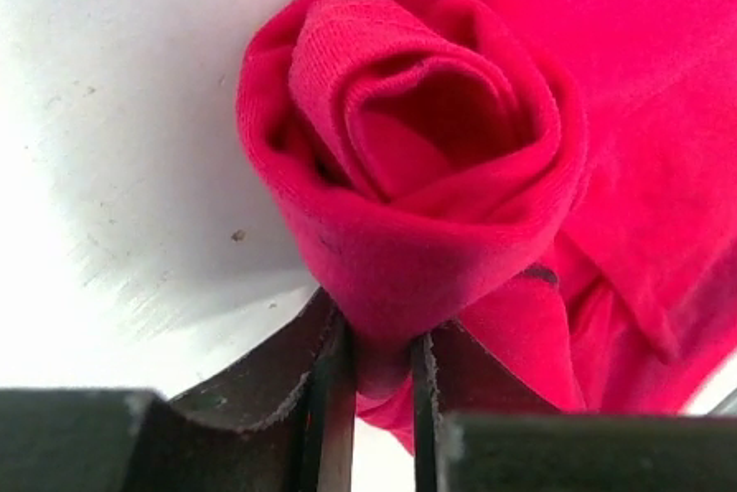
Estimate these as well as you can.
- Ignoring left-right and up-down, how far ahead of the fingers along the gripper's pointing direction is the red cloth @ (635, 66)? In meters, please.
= 0.04
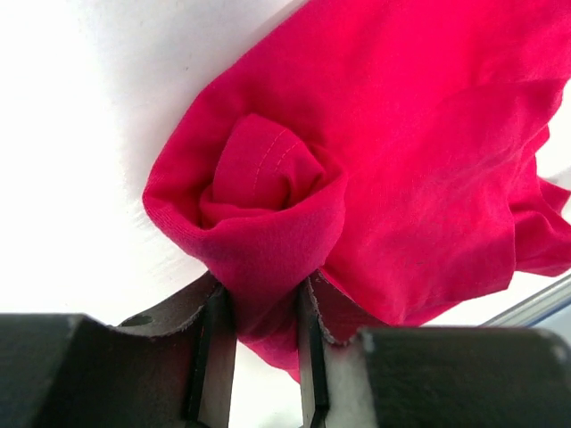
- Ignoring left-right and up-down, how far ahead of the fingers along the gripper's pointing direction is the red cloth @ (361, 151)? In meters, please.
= 0.04
